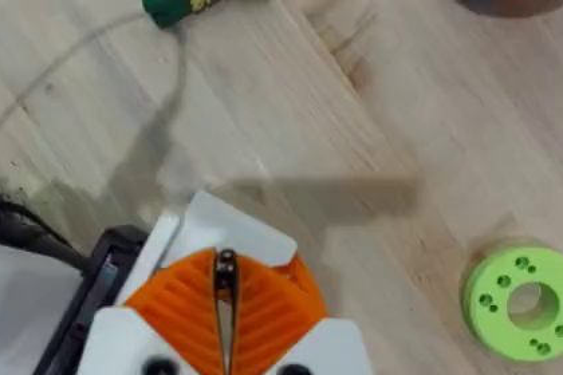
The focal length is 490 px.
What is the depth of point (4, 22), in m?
0.401
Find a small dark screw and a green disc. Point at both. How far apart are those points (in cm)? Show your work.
Small dark screw: pixel (160, 367), depth ≈ 13.7 cm
Green disc: pixel (531, 336), depth ≈ 37.8 cm
Difference in the image plane ≈ 26.2 cm
Depth difference = 37.8 − 13.7 = 24.1 cm
Distance = √(difference in the image plane² + depth difference²) = √(26.2² + 24.1²) = 35.6 cm
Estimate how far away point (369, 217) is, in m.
0.395
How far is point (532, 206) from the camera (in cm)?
38.5
